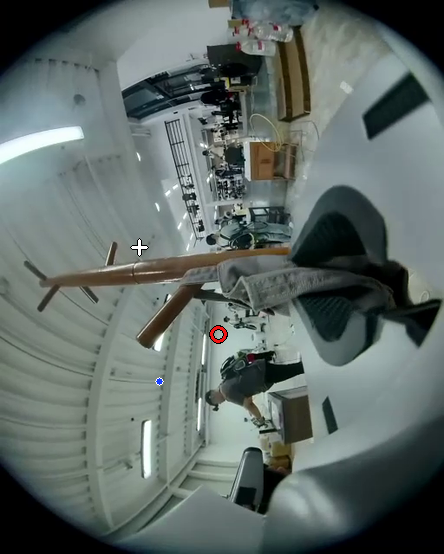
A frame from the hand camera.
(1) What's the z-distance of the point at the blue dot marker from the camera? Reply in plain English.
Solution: It's roughly 240 cm from the lens.
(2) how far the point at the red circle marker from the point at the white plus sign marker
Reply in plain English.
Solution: It's about 409 cm.
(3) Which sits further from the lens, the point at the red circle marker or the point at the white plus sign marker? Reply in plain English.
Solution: Farther: the point at the red circle marker
